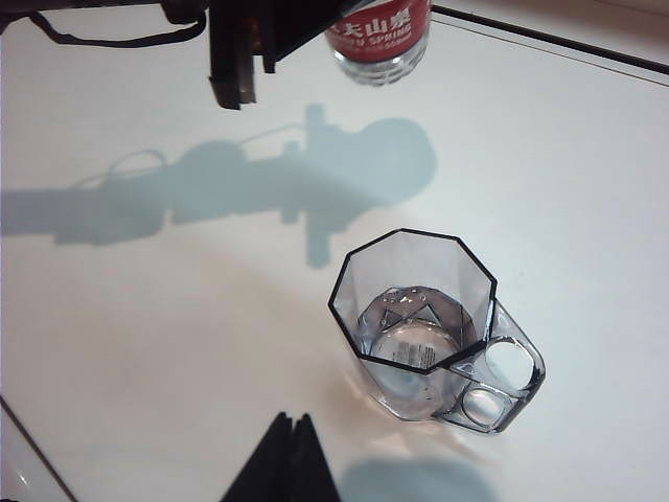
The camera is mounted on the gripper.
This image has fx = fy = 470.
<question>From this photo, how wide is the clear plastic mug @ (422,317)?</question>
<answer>about 3.0 inches</answer>
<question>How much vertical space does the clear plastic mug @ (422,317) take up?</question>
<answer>about 3.9 inches</answer>
